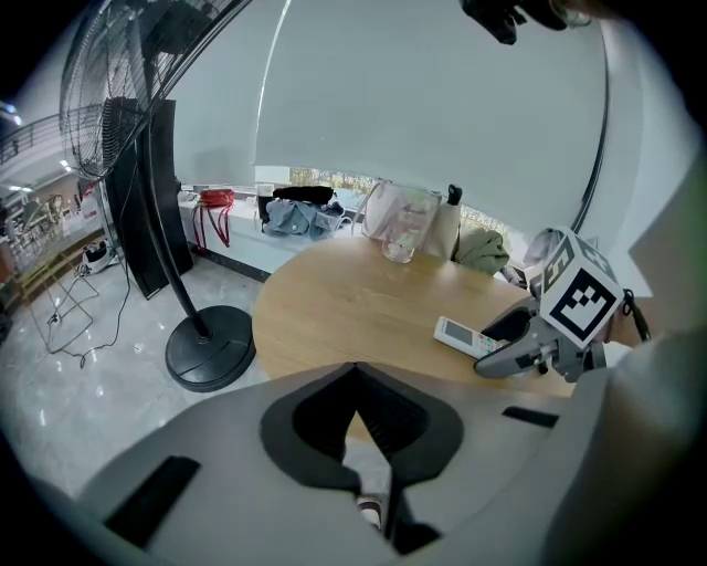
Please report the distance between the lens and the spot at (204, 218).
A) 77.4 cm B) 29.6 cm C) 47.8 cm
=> A)
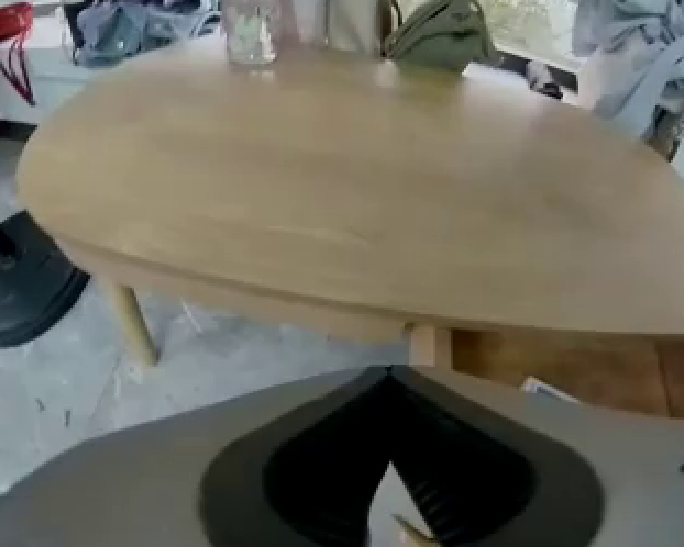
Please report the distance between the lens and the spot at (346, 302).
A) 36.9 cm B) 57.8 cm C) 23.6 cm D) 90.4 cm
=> C)
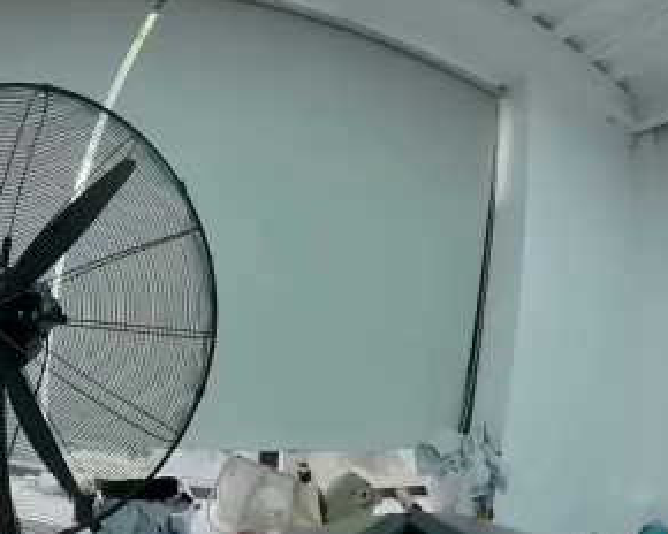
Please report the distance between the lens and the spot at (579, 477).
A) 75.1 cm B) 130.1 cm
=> B)
